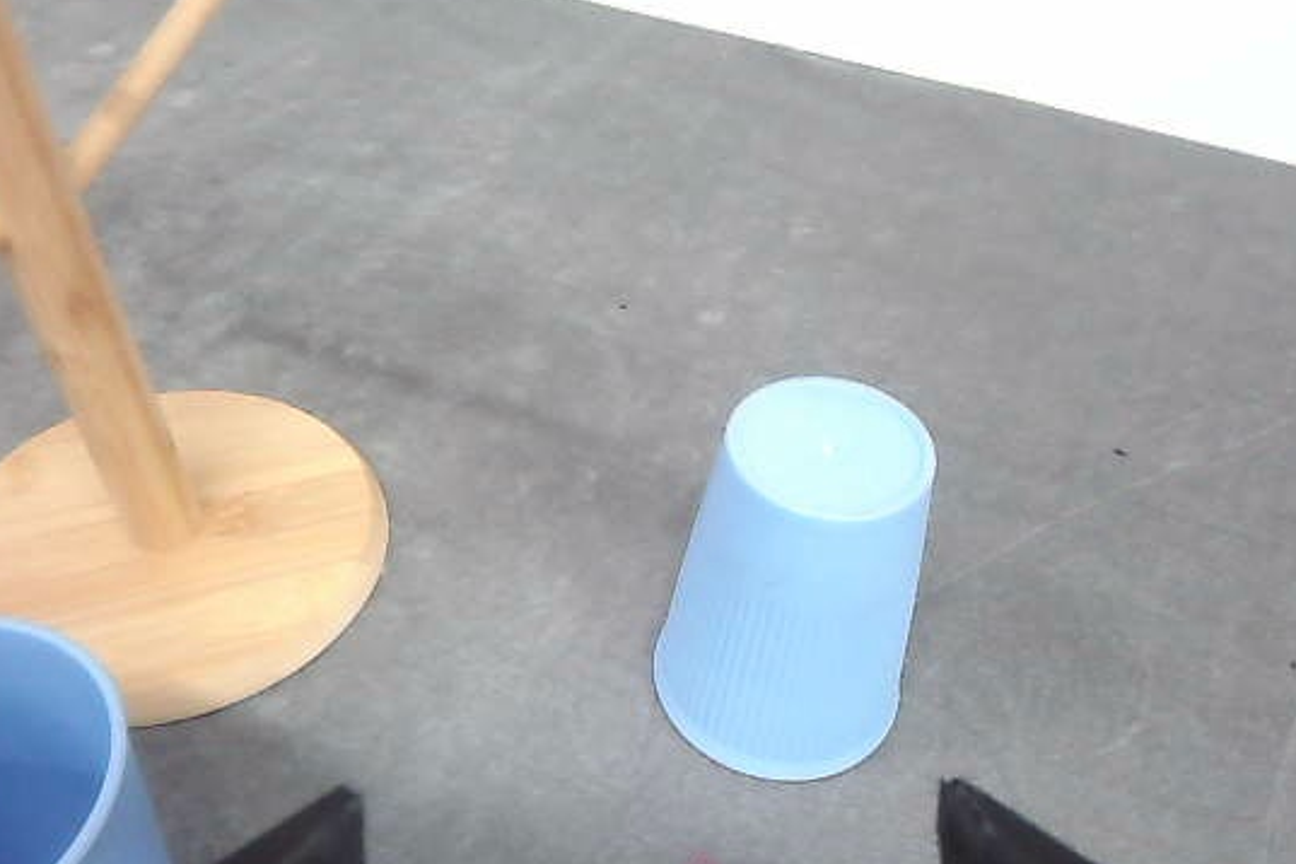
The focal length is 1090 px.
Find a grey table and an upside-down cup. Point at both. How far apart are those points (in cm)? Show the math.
Grey table: at (1113, 346), depth ≈ 50.4 cm
Upside-down cup: at (800, 585), depth ≈ 29.2 cm
Offset across the image ≈ 20.2 cm
Depth offset = 50.4 − 29.2 = 21.2 cm
Straight-line distance = √(offset across the image² + depth offset²) = √(20.2² + 21.2²) = 29.3 cm
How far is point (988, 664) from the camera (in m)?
0.382
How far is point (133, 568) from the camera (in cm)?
36.6
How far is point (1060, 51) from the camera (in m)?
0.631
